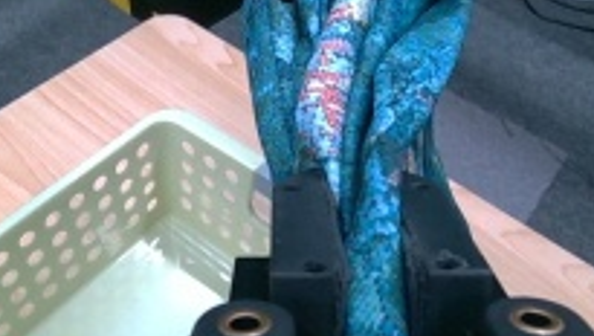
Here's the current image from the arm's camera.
Question: Say the depth of the spot at pixel column 250, row 140.
Answer: Roughly 44.0 cm

Question: From this vantage point, how far off is the spot at pixel column 549, row 10?
Answer: Roughly 172.4 cm

Question: By how much does the camera's distance to the spot at pixel column 563, row 230 exceed its distance to the spot at pixel column 395, row 317?
Answer: Roughly 117.0 cm

Question: Report the depth value at the spot at pixel column 65, row 169.
Answer: Roughly 40.6 cm

Question: How far is the spot at pixel column 436, row 50 from where the picture was taken?
Answer: Roughly 12.4 cm

